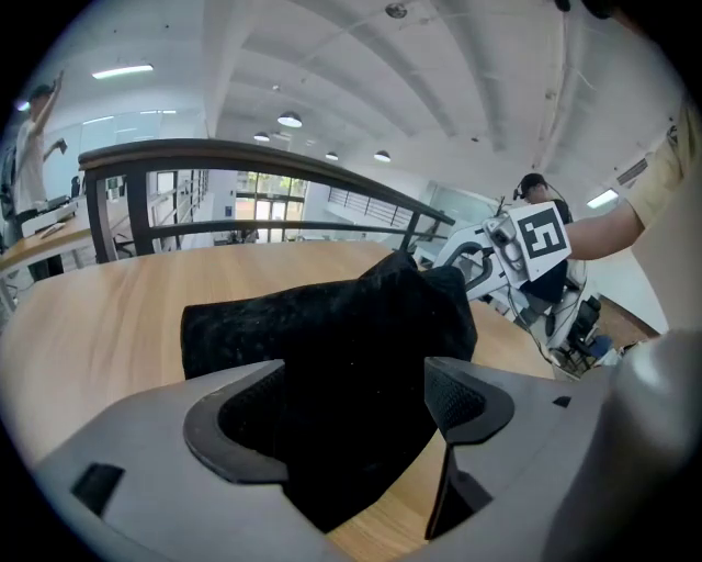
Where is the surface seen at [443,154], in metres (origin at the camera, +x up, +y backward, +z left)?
(3.925, -4.138, -2.757)

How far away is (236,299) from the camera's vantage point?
0.224m

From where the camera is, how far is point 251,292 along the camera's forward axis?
0.811 feet

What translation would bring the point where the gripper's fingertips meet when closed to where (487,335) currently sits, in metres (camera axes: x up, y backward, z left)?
(-0.080, -0.211, -0.302)

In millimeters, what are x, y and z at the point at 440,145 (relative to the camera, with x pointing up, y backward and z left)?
(4193, -4045, -2649)

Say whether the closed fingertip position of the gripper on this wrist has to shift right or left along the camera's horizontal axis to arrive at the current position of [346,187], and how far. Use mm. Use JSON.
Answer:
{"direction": "left", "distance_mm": 46}

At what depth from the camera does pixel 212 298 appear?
8.16 inches

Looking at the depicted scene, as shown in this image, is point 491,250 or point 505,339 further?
point 505,339

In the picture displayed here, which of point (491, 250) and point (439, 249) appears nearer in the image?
point (491, 250)

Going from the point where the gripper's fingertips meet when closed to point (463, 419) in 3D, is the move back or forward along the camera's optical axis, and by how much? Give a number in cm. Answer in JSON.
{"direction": "back", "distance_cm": 6.2}

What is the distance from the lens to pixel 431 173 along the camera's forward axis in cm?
468.8

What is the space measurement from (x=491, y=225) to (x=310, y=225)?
582mm

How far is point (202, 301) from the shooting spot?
19.5 centimetres

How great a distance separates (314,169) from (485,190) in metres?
5.784

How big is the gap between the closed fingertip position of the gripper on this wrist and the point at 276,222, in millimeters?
551

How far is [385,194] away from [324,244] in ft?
1.488

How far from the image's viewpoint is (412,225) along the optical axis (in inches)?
46.77

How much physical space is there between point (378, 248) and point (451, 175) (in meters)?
5.675

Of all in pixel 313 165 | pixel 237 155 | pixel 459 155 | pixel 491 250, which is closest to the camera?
pixel 491 250

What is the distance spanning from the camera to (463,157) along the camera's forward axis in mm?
3836

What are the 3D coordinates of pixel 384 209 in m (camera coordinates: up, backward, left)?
(2.523, -5.691, -1.032)

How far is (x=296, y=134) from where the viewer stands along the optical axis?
15.018ft

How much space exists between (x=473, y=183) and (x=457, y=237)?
5.895 meters

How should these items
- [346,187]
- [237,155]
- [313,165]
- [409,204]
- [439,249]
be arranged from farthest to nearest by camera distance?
[439,249]
[409,204]
[346,187]
[313,165]
[237,155]

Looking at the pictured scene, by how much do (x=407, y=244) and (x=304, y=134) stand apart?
6392mm

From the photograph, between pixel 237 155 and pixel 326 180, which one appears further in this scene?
pixel 326 180

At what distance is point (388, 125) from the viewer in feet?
13.403
